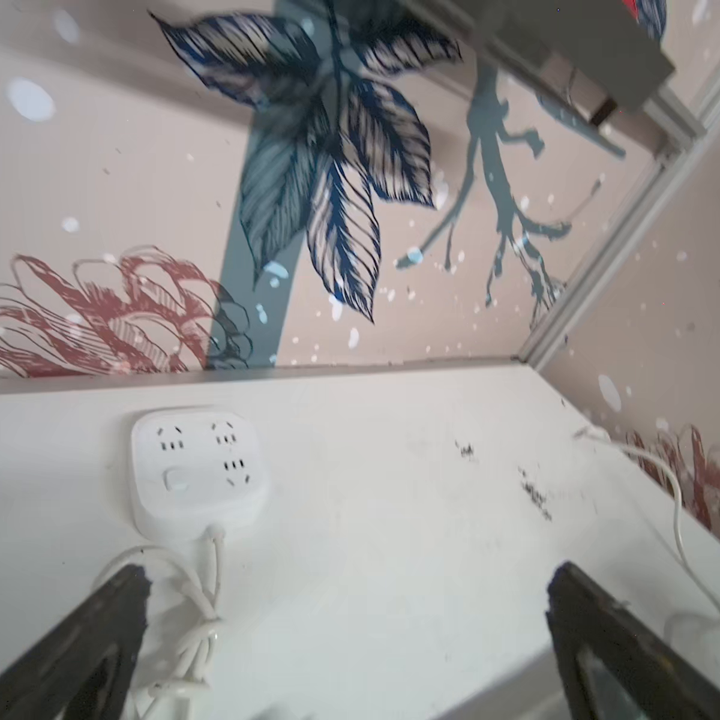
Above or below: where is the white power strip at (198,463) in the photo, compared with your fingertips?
Above
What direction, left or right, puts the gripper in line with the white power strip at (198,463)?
Left
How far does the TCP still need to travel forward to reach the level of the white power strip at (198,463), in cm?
18.1 centimetres
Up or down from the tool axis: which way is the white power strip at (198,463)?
Down
